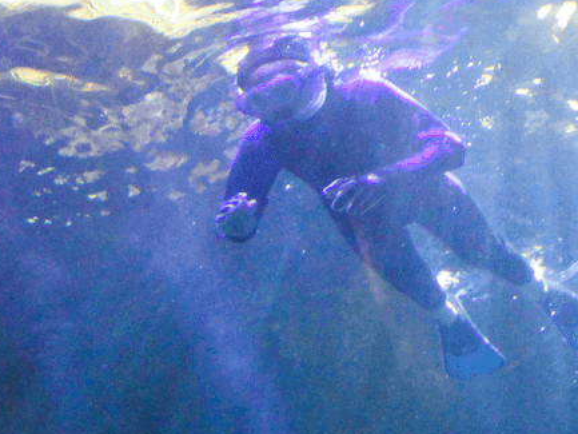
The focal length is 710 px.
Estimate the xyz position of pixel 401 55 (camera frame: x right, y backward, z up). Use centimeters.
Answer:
(208, -1256, 294)

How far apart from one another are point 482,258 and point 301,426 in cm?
570

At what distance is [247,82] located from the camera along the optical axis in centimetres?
786

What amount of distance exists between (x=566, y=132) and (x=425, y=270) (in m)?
8.05

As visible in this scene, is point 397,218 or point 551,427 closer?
point 397,218

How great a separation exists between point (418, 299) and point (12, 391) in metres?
8.05

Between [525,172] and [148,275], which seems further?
[525,172]

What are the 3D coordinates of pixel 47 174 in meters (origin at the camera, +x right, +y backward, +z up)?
(-3.50, -11.75, 0.67)

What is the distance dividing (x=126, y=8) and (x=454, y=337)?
20.4ft

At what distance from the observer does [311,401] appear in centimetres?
1254

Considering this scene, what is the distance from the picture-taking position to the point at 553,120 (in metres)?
14.1

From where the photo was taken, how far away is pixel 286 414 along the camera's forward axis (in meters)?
12.7

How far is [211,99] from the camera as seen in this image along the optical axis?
12.1 meters

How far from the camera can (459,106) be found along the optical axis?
13941mm

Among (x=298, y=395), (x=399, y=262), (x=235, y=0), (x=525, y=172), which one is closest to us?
(x=399, y=262)

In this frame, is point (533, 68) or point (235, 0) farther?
point (533, 68)

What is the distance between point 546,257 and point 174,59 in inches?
452

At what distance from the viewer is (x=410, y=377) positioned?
1229 centimetres

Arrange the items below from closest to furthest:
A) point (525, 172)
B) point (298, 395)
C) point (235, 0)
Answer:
point (235, 0)
point (298, 395)
point (525, 172)

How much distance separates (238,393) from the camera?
12.9 m

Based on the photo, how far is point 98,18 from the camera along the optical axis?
1020 cm

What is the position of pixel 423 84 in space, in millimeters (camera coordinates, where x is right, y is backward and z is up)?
(2676, -13446, 2585)

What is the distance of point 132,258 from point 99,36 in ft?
13.0
